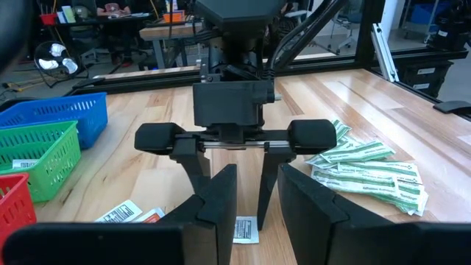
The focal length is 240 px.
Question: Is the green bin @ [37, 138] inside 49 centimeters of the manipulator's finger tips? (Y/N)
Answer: Y

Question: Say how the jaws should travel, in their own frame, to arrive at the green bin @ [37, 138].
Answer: 29.7 centimeters left, 6.5 centimeters down, 21.8 centimeters forward

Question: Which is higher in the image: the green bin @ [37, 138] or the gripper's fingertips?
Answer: the green bin @ [37, 138]

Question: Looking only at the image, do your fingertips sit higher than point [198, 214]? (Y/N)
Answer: Y

